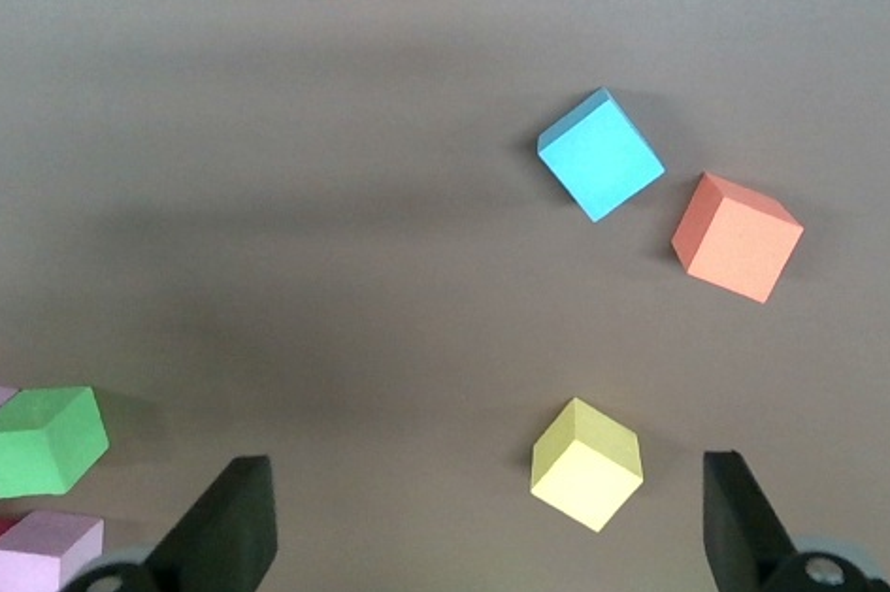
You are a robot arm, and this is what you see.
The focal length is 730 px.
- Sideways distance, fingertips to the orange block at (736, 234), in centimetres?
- Right 14.4 centimetres.
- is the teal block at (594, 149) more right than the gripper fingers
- Yes.
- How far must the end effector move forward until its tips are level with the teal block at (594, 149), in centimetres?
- 31.5 centimetres.
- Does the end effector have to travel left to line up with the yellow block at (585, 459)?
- No.
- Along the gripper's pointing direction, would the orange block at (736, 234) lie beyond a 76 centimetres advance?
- No.
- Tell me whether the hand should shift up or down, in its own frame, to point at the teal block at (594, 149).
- Up.
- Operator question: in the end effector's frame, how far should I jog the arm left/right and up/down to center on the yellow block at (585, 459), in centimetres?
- Right 4.9 centimetres, down 17.6 centimetres.
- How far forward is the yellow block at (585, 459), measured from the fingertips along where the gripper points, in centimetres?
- 35.8 centimetres.
